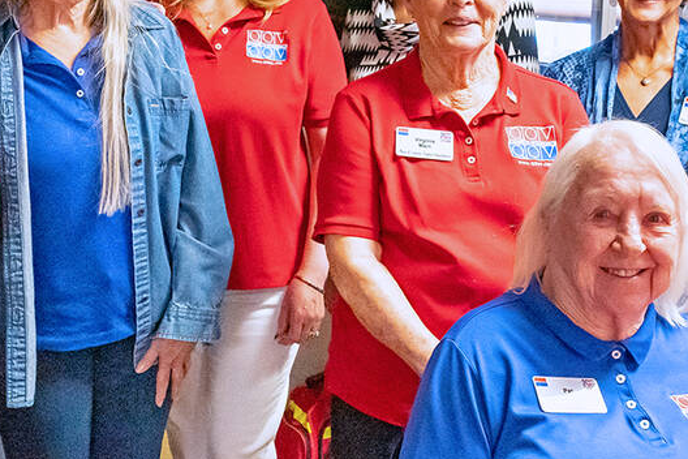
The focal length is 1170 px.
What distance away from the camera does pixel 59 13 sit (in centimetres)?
205

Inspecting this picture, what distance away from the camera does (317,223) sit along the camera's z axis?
2.02m

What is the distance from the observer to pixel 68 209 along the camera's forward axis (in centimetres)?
200

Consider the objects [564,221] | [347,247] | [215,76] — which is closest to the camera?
[564,221]

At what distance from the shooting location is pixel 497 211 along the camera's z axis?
1.97m

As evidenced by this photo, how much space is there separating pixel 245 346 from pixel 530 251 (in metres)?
0.99

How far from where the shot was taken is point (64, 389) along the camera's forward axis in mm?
2032

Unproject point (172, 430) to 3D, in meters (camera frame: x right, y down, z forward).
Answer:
(-0.37, 0.44, 2.55)

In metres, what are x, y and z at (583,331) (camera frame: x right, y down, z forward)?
(0.31, 0.13, 1.50)

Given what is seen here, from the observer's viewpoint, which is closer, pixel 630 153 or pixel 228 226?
pixel 630 153

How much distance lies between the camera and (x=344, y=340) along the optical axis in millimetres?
2052

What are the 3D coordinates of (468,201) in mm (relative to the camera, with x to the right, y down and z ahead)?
(210, -47, 1964)

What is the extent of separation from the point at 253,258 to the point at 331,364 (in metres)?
0.40

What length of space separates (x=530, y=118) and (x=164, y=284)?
28.5 inches

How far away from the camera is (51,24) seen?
6.72ft

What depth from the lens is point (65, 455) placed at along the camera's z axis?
6.75ft

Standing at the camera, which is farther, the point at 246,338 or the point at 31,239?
the point at 246,338

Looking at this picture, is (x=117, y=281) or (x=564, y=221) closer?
(x=564, y=221)

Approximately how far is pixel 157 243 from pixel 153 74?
0.30 metres

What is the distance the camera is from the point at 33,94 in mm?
1990

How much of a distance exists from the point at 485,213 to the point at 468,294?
14 cm

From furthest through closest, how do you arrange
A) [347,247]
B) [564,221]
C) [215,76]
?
[215,76] > [347,247] > [564,221]

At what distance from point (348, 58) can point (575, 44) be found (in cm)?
205
